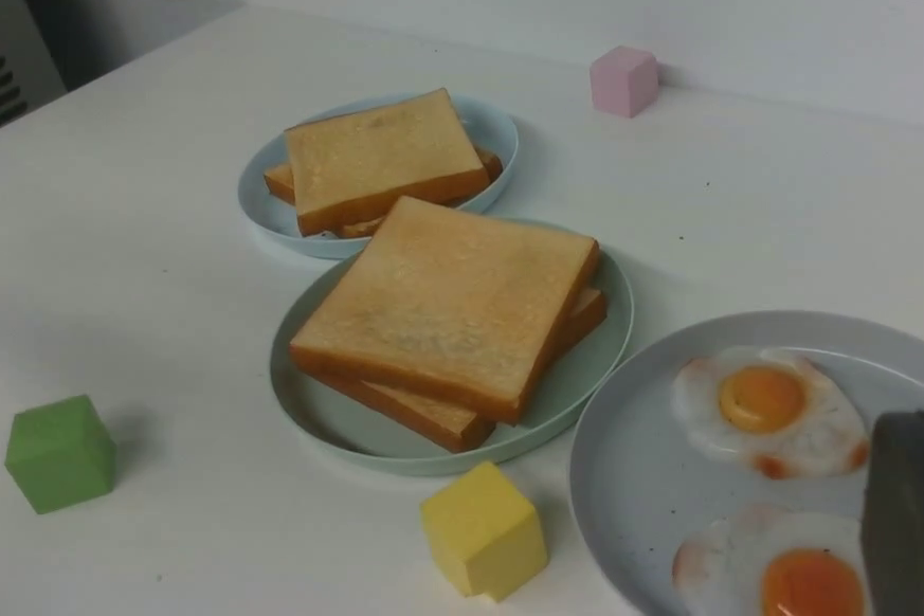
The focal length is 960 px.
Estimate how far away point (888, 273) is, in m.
0.506
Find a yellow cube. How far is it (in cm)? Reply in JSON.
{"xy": [478, 519], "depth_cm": 36.9}
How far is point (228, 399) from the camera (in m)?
0.495
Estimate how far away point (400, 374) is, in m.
0.440
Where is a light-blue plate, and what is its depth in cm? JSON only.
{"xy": [493, 132], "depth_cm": 66.5}
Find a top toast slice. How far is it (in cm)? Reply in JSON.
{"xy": [441, 312], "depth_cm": 46.2}
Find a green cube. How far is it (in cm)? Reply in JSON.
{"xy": [60, 448], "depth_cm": 43.4}
